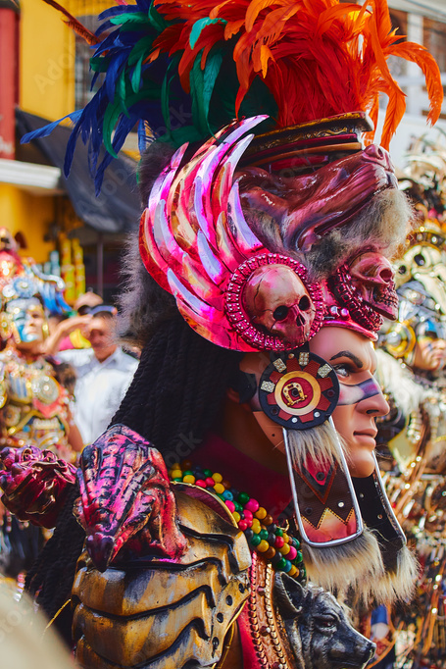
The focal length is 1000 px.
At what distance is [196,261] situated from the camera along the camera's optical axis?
1.90 meters

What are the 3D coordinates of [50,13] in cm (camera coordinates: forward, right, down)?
(1445, -249, -463)

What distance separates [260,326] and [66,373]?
449 cm

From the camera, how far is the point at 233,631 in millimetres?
1805

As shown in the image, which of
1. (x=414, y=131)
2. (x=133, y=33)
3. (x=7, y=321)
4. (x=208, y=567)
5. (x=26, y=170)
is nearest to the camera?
(x=208, y=567)

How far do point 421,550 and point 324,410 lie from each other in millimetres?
3288

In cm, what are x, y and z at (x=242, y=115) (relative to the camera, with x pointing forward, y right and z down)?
(206, 4, -45)

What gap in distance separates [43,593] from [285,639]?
479 mm

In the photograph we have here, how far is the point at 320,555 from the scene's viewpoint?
6.20ft

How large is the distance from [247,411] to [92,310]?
5.85m

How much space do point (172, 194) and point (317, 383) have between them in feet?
1.51

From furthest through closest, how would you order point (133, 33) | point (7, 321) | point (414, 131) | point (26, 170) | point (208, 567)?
point (26, 170), point (414, 131), point (7, 321), point (133, 33), point (208, 567)

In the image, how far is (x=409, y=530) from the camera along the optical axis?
491cm

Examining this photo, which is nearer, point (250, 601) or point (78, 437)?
point (250, 601)

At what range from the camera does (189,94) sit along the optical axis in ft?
6.85

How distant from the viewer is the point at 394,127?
87.6 inches

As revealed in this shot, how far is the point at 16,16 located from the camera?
552 inches

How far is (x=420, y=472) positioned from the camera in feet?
16.4

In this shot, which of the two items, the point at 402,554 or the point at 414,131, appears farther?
the point at 414,131

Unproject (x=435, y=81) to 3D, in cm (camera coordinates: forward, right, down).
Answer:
(223, 47, -56)

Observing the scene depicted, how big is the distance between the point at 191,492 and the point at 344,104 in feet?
2.78

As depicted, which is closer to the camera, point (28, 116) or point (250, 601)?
point (250, 601)

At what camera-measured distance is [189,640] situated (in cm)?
166
